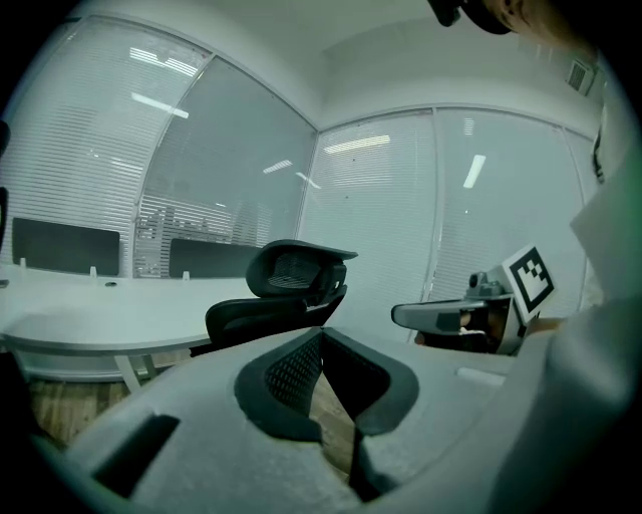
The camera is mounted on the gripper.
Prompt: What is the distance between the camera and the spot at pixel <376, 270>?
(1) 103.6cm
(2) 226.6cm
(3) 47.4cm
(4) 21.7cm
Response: 1

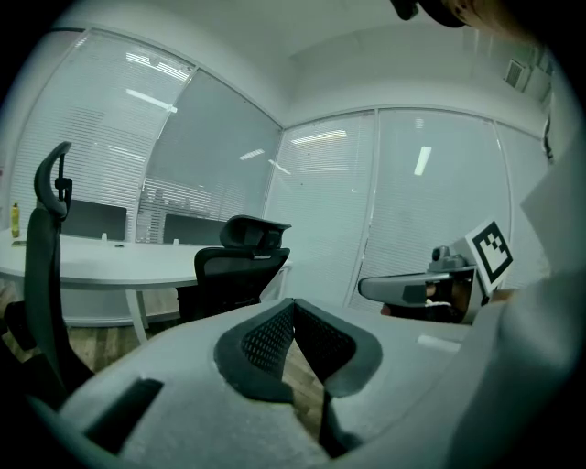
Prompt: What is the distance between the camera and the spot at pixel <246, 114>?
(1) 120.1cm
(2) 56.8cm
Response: 1

